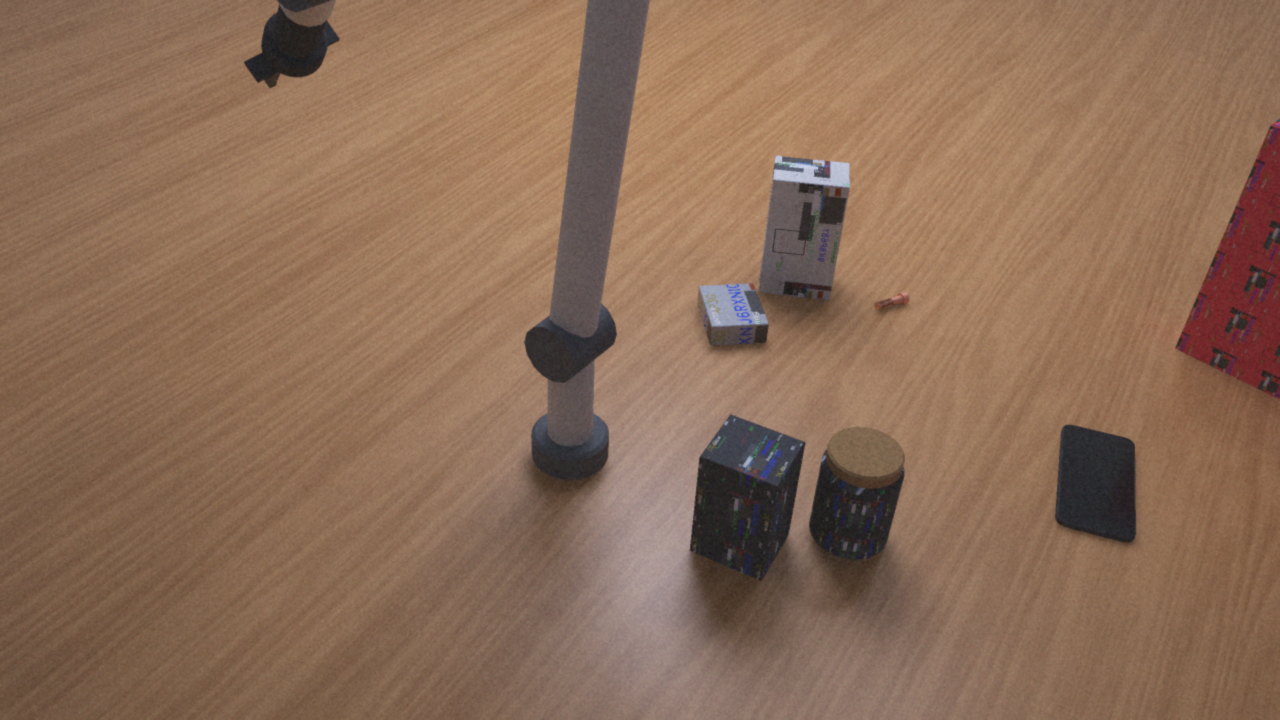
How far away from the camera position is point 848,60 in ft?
6.612

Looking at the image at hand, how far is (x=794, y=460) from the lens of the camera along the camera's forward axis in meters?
1.013

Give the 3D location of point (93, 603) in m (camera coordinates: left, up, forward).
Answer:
(0.489, -0.218, 1.009)

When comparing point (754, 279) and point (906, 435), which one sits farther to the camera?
point (754, 279)

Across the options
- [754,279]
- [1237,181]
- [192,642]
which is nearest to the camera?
[192,642]

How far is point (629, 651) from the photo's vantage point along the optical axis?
993 millimetres

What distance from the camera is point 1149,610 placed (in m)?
1.055

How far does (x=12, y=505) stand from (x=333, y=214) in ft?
1.930

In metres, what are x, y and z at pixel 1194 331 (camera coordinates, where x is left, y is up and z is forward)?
(-0.664, 0.034, 1.351)

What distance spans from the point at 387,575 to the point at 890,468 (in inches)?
18.67

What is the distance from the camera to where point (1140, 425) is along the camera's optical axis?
126.4 cm

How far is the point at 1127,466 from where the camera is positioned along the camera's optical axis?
119.7 centimetres

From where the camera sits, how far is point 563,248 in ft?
3.271

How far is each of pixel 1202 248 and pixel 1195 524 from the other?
57.1 centimetres

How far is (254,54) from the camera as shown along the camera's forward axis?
6.322 ft

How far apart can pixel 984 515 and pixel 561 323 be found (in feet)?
1.551

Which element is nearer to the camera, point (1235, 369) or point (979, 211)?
point (1235, 369)

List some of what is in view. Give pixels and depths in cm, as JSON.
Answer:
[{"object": "box", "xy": [732, 314], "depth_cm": 134.6}, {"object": "phone", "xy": [1096, 483], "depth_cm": 117.5}]
